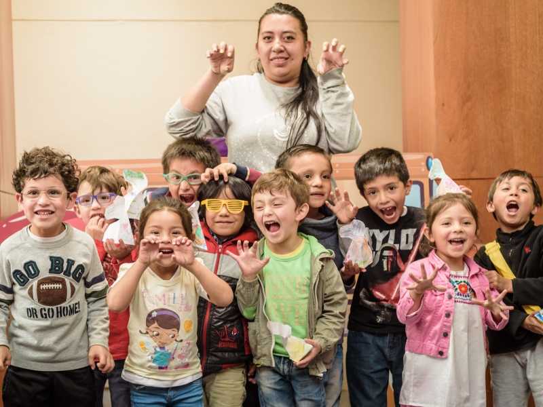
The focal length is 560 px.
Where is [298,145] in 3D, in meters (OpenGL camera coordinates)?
(0.13, 0.27, -2.65)

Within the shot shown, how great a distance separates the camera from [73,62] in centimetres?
569

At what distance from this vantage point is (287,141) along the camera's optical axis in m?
2.71

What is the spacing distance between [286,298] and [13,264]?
3.52 ft

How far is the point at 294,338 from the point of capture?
2258 mm

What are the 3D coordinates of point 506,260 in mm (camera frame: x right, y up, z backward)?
(1119, -274, -2693)

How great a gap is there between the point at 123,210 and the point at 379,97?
412cm

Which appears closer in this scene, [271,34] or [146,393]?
[146,393]

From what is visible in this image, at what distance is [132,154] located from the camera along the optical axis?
5777 millimetres

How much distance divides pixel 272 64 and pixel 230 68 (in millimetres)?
237

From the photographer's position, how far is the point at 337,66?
267 centimetres

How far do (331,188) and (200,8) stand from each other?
3.79 meters

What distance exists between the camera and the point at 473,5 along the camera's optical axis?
3.88 metres

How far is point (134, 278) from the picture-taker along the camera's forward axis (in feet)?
6.98

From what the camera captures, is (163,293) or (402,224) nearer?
(163,293)

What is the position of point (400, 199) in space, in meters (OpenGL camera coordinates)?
(0.61, 0.02, -2.66)

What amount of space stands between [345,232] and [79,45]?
4.25 meters

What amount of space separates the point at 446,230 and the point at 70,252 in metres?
1.57

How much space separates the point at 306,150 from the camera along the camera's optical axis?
102 inches

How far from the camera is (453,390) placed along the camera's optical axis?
2.31 metres
